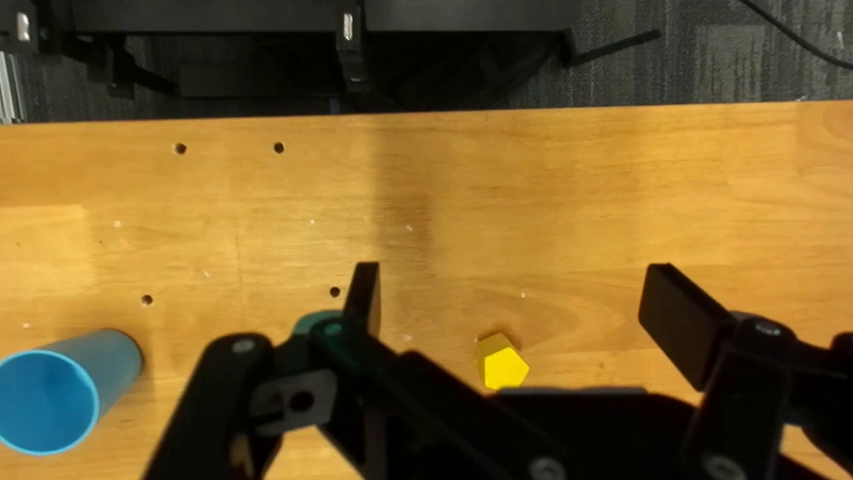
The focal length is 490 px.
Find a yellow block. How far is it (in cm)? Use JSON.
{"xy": [502, 365], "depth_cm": 41.1}
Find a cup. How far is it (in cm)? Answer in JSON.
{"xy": [66, 379], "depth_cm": 40.9}
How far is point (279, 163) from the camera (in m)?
0.41
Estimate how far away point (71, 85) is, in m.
1.10
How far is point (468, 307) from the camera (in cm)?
43.7
